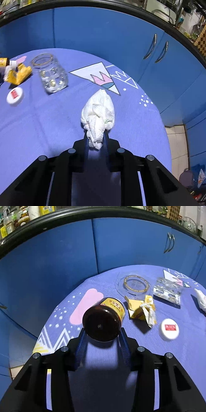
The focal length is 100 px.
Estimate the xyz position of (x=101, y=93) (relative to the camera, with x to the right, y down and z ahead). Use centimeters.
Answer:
(-0.2, -1.4, 14.0)

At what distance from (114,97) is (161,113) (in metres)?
0.696

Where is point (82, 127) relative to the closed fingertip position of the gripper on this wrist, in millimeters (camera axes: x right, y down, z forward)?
(-22, -6, 9)

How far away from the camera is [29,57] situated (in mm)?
204

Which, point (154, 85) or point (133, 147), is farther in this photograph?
point (154, 85)

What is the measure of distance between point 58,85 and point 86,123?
0.321ft

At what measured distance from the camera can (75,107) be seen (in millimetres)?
153

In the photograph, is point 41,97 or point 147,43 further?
point 147,43

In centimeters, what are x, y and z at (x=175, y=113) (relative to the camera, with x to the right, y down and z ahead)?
(64.9, 8.1, 68.8)

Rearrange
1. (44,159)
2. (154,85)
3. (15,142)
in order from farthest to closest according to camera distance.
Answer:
(154,85)
(15,142)
(44,159)

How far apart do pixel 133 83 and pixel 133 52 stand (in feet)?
0.560

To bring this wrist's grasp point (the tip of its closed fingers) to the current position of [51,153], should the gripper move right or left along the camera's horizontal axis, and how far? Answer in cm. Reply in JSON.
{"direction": "left", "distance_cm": 6.0}

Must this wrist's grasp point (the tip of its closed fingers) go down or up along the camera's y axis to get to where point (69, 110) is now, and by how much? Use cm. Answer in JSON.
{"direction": "up", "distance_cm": 3.1}

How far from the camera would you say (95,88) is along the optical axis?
7.25 inches

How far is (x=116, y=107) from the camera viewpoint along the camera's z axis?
17.0 cm

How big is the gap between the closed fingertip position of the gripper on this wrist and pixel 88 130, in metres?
0.023

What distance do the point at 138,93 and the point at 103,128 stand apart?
13.3 cm

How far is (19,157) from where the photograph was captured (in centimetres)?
8.5

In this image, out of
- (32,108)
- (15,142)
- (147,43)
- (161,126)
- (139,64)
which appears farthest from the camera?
(139,64)

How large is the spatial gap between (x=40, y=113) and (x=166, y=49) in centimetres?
42.9

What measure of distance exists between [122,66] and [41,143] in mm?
371

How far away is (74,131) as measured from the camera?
0.131 metres

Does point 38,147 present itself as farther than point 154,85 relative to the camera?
No

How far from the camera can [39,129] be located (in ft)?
0.387

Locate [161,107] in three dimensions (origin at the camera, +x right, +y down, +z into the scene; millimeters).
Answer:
(425, 23, 620)

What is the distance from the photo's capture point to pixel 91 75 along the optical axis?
0.666 feet

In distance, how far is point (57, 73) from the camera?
0.176 metres
